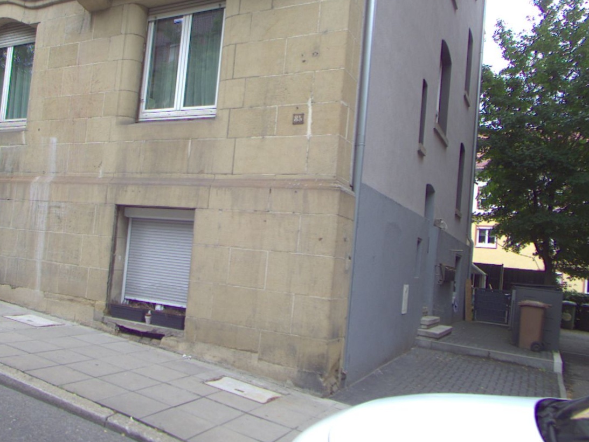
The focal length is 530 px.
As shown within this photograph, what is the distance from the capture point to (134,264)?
772cm

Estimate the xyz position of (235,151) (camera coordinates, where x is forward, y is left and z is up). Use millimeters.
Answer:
(6936, 784, 869)

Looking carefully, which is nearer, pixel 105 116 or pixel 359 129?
pixel 359 129

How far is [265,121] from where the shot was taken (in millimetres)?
6809

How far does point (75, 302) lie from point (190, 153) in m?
2.85

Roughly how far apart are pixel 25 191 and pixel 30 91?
1687mm

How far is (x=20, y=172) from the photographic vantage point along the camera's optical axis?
861 cm

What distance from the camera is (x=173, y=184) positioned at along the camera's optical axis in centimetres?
719

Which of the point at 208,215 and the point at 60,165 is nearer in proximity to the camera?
the point at 208,215

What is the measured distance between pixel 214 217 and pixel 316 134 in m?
1.66

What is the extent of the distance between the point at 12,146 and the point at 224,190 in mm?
4525

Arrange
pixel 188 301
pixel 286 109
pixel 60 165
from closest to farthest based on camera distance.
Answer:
1. pixel 286 109
2. pixel 188 301
3. pixel 60 165

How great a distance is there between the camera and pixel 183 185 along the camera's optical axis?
7.12 meters

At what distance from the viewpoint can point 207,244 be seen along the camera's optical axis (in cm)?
687

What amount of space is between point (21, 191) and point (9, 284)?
1.51 meters

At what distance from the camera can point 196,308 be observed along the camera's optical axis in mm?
6832

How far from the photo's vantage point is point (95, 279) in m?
7.57

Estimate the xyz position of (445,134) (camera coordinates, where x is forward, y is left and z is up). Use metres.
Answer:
(12.94, -3.47, 1.93)

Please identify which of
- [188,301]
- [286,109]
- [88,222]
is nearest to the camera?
[286,109]

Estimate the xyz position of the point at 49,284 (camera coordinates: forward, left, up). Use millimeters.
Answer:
(7960, 3859, -967)

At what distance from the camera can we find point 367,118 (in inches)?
272

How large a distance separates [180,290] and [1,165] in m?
4.23

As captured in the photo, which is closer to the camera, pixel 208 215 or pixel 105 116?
pixel 208 215
